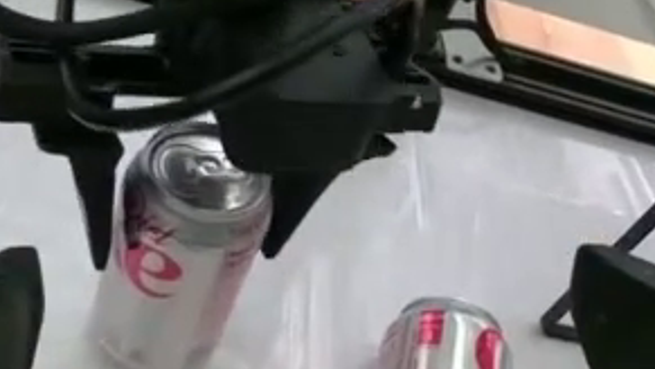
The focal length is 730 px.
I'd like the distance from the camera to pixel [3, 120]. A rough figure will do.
22 centimeters or so.
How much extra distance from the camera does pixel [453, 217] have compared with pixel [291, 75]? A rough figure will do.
Approximately 29 centimeters.
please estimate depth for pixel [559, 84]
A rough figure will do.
It's about 67 centimeters away.
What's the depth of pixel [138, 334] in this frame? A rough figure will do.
Estimated at 33 centimeters.
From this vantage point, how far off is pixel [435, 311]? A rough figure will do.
I'd say 37 centimeters.
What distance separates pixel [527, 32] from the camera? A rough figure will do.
The depth is 74 centimeters.
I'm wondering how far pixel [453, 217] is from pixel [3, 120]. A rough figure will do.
That's roughly 36 centimeters.
